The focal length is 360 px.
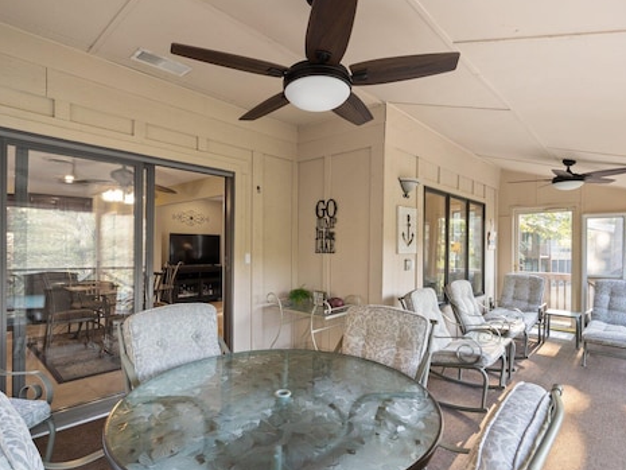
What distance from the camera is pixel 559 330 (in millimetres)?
5914

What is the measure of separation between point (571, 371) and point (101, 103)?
5576 millimetres

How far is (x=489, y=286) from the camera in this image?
242 inches

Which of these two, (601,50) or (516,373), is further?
(516,373)

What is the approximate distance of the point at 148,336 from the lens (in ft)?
6.99

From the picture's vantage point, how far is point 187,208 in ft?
29.8

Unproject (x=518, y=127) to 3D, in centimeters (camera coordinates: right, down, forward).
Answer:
(202, -105, 350)

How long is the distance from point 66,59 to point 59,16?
1.45 feet

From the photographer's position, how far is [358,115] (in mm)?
2368

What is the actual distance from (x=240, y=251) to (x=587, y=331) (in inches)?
174

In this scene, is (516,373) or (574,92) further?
(516,373)

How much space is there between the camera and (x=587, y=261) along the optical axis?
18.5 ft

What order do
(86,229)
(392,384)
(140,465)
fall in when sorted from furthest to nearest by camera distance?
(86,229) → (392,384) → (140,465)

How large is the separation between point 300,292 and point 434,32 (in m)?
2.84

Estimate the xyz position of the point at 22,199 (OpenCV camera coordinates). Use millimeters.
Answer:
(-2199, -259, 2786)

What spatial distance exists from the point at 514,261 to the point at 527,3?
5.59 meters

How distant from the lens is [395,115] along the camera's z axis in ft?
12.5

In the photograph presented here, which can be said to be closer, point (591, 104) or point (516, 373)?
point (591, 104)

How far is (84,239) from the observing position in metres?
3.09

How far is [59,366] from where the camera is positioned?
3022 millimetres

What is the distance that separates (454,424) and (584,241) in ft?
14.9

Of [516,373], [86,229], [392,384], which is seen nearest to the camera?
[392,384]

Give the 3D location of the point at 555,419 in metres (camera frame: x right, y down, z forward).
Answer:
(0.61, 0.46, 0.86)
